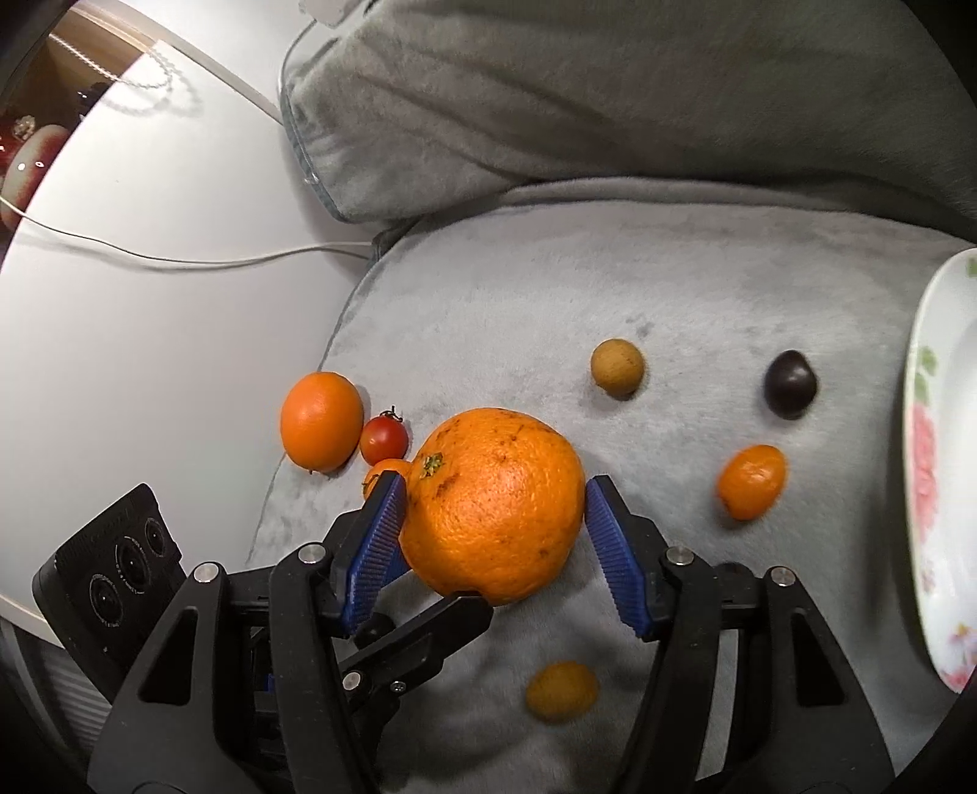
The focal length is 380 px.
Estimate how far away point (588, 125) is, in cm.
17.2
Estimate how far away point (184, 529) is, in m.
0.27
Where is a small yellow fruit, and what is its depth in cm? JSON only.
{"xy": [562, 691], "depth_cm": 10.1}
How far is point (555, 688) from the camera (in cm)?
10.3
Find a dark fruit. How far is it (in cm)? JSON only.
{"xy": [789, 384], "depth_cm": 10.5}
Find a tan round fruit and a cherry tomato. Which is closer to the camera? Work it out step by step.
Tan round fruit: at (617, 366), depth ~ 14.9 cm
Cherry tomato: at (383, 439), depth ~ 22.1 cm
Compare the depths: 14.9 < 22.1
Answer: tan round fruit
